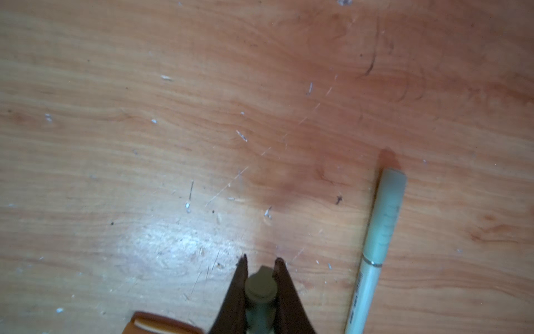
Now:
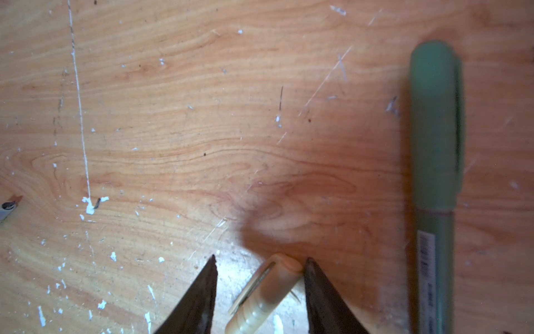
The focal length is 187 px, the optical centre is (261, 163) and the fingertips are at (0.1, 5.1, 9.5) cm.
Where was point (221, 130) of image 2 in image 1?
[131, 204]
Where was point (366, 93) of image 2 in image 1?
[254, 201]
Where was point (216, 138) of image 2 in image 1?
[126, 211]
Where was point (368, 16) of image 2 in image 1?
[261, 149]
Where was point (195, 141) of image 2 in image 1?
[100, 210]
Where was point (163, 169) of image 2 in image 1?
[57, 231]
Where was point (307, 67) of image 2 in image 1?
[214, 172]
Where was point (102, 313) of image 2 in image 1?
out of view
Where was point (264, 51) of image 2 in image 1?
[178, 147]
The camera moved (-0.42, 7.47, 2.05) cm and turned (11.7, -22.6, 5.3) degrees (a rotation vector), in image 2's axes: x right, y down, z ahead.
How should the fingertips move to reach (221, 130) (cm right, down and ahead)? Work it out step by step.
In image 1: (131, 204)
Lens distortion: small
With the camera's turn undone = (131, 204) rotated by (-11.7, 22.6, -5.3) degrees = (221, 244)
Disparity in y = 244 − 130 = 114 px
Pixels from centre = 244 − 163 = 81 px
Depth = (focal length × move down − pixels from centre × move ahead) ÷ disparity = (187 × 7.47 − 81 × 2.05) ÷ 114 = (1396.89 − 166.05) ÷ 114 = 1230.84 ÷ 114 = 10.8 cm
Right of the camera = (x − centre x) × depth ÷ focal length = (221 − 261) × 10.8 ÷ 187 = -2.3 cm
Down from the camera = (y − centre y) × depth ÷ focal length = (130 − 163) × 10.8 ÷ 187 = -1.9 cm
Offset = (right, down, depth) − fingertips = (-2.3, -1.9, 10.8) − (0.1, 5.1, 9.5) = (-2.4, -7.0, 1.3) cm
Between the fingers? no
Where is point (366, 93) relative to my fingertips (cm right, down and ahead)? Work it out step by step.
In image 1: (254, 201)
Lens distortion: small
With the camera's turn undone = (254, 201) rotated by (-11.7, 22.6, -5.3) degrees = (339, 245)
Disparity in y = 245 − 93 = 152 px
Pixels from centre = 245 − 163 = 82 px
Depth = (focal length × move down − pixels from centre × move ahead) ÷ disparity = (187 × 7.47 − 82 × 2.05) ÷ 152 = (1396.89 − 168.1) ÷ 152 = 1228.79 ÷ 152 = 8.1 cm
Right of the camera ≈ 4.6 cm
Down from the camera ≈ -2.8 cm
Offset = (right, down, depth) − fingertips = (4.6, -2.8, 8.1) − (0.1, 5.1, 9.5) = (4.5, -7.9, -1.4) cm
Between the fingers? no
